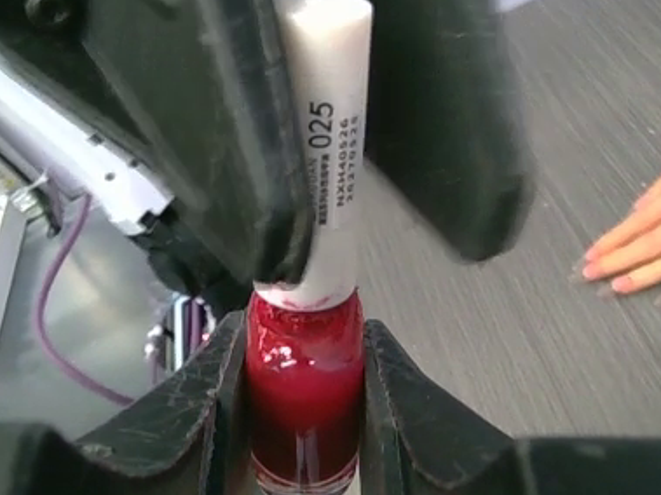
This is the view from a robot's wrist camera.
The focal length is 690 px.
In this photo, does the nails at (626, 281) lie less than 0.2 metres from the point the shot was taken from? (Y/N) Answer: N
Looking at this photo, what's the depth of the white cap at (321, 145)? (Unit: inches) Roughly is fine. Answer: Approximately 4 inches
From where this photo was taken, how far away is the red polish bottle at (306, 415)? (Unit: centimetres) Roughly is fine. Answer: Approximately 11 centimetres
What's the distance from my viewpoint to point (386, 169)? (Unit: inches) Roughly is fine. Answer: Approximately 4 inches
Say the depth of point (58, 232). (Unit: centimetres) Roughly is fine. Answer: Approximately 83 centimetres
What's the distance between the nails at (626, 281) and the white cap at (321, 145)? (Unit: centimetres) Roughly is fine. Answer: Approximately 42 centimetres
